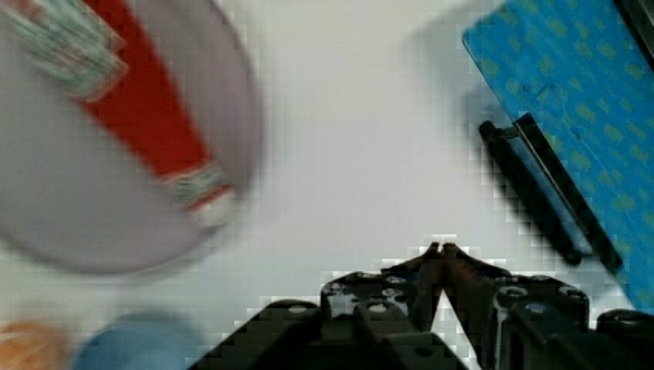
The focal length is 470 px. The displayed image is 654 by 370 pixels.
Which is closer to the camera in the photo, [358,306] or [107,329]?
[358,306]

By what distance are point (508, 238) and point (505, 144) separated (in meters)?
0.074

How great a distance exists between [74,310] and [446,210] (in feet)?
1.073

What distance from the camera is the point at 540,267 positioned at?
1.231 feet

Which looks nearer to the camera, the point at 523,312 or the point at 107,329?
the point at 523,312

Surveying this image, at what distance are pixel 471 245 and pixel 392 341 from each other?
0.307 meters

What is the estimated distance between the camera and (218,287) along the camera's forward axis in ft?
1.312

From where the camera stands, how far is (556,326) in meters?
0.107

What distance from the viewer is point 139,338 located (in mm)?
406

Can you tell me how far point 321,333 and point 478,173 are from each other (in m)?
0.300

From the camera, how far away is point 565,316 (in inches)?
4.35

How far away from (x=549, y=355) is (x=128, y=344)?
38.7 centimetres

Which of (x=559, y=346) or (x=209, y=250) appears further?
(x=209, y=250)

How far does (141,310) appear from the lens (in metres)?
0.407

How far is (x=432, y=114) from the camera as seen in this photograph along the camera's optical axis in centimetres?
38.2

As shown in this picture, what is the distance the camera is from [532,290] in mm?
128

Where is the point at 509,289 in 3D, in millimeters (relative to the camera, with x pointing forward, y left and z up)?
(130, -48, -30)

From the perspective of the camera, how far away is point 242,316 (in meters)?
0.397

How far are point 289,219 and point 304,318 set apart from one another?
28.9cm

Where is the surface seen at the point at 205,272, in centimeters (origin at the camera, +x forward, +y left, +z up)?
(40.1, 10.8, -7.8)

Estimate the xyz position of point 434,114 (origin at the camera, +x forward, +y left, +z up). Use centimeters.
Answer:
(38.2, -8.0, 5.2)
